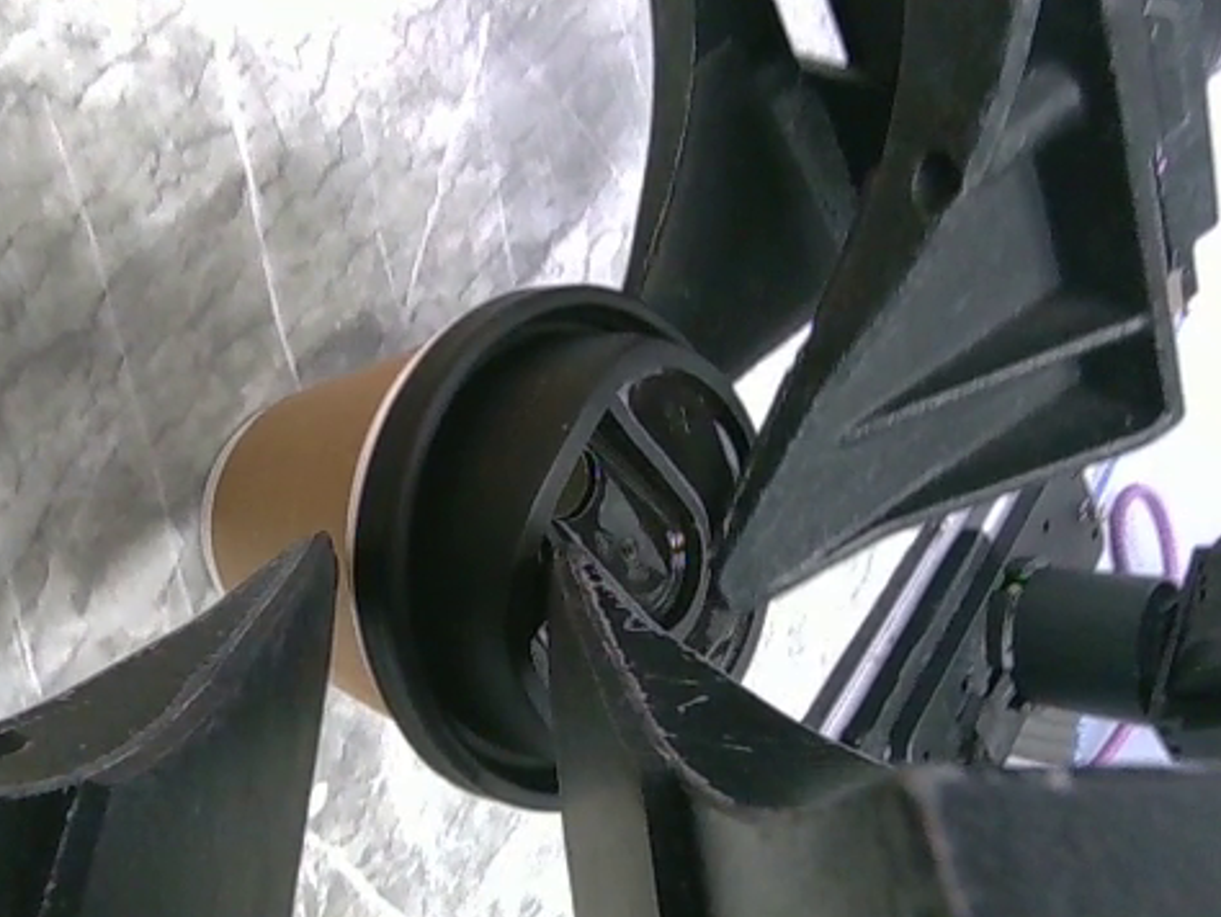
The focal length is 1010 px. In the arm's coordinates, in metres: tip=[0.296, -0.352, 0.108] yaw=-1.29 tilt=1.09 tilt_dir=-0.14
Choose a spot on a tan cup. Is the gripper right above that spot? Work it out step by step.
Tan cup: pixel (287, 475)
Spot straight below the gripper: (435, 561)
Gap right in the image ≈ -0.001 m
Gap up in the image ≈ 0.013 m
Image right, in the arm's axes = (cos(yaw), sin(yaw)) = (cos(-1.29), sin(-1.29)) = (0.277, -0.961)
Image up, in the arm's axes = (-sin(yaw), cos(yaw)) = (0.961, 0.277)
Move = gap right * image right + gap up * image up = -0.001 * (0.277, -0.961) + 0.013 * (0.961, 0.277) = (0.012, 0.005) m
Target = tip + move = (0.296, -0.352) + (0.012, 0.005) = (0.308, -0.347) m
Distance to move = sqrt(0.012^2 + 0.005^2) = 0.013 m
Lined up (within 0.02 m)? 0.013 < 0.02, so yes
